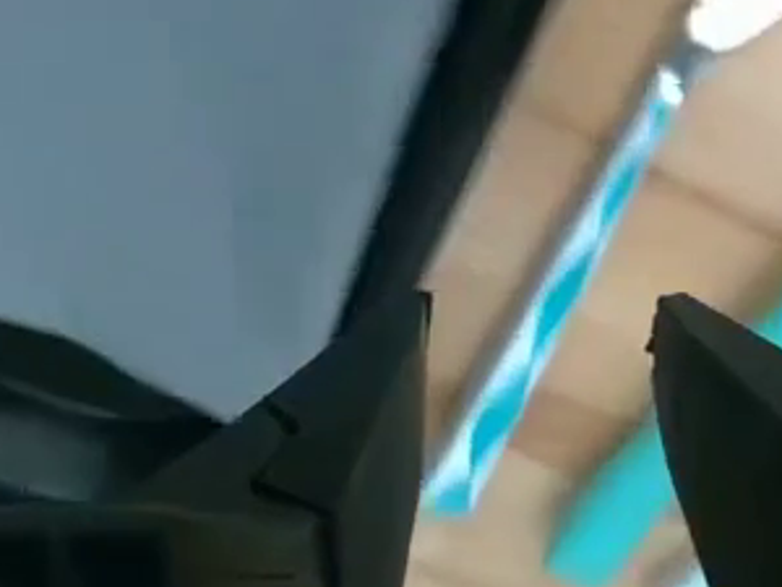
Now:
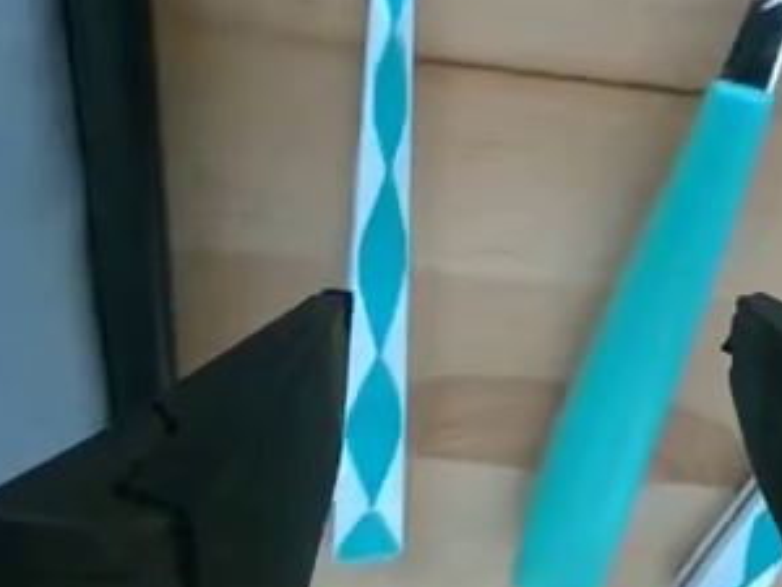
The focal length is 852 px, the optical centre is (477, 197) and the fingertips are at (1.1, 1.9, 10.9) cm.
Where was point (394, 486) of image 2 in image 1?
[487, 464]
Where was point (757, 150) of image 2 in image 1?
out of view
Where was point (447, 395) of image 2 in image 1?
[549, 406]
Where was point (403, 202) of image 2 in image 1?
[594, 262]
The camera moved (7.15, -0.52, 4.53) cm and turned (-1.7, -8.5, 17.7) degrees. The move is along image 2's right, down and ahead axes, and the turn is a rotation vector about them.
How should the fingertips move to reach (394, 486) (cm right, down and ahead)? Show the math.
In image 1: (487, 464)
Lens distortion: small
With the camera's turn undone = (487, 464) rotated by (1.7, 8.5, -17.7) degrees = (690, 406)
Disparity in x = 690 - 394 = 296 px
Pixels from centre = 690 - 477 = 213 px
Depth = (focal length * move right - pixels from centre * move ahead) / disparity = (852 * 7.15 - 213 * 4.53) / 296 = (6091.8 - 964.89) / 296 = 5126.91 / 296 = 17.3 cm
Right of the camera = (x - centre x) * depth / focal length = (394 - 477) * 17.3 / 852 = -1.7 cm
Down from the camera = (y - centre y) * depth / focal length = (486 - 197) * 17.3 / 852 = 5.9 cm
From the fingertips = (right, down, depth) - fingertips = (-1.7, 5.9, 17.3) - (1.1, 1.9, 10.9) = (-2.8, 4.0, 6.4) cm
Between the fingers? no
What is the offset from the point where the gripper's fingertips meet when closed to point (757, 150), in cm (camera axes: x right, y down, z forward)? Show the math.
In image 1: out of view, so can't triangulate
Depth ~ 13.5 cm
Right of the camera = (x - centre x) * depth / focal length = (757 - 477) * 13.5 / 852 = 4.4 cm
Down from the camera = (y - centre y) * depth / focal length = (150 - 197) * 13.5 / 852 = -0.7 cm
From the fingertips = (right, down, depth) - fingertips = (4.4, -0.7, 13.5) - (1.1, 1.9, 10.9) = (3.3, -2.6, 2.6) cm
Between the fingers? no
